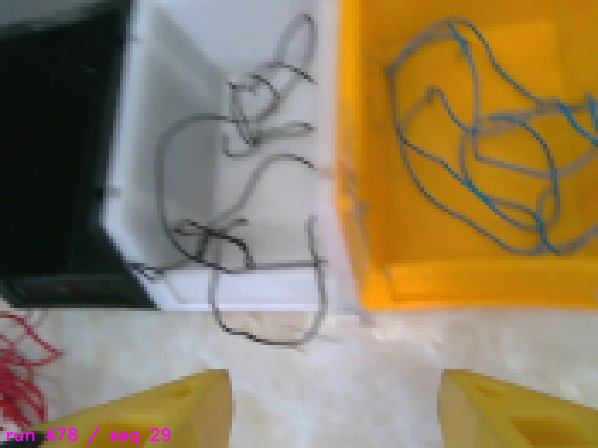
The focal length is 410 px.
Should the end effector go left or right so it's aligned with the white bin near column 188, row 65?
left
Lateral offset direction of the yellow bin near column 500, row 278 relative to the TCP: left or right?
right
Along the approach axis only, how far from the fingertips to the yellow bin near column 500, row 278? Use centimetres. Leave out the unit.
8.4
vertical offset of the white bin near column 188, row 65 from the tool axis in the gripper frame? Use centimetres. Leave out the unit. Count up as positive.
+5.8
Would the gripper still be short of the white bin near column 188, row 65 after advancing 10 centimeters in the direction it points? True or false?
True
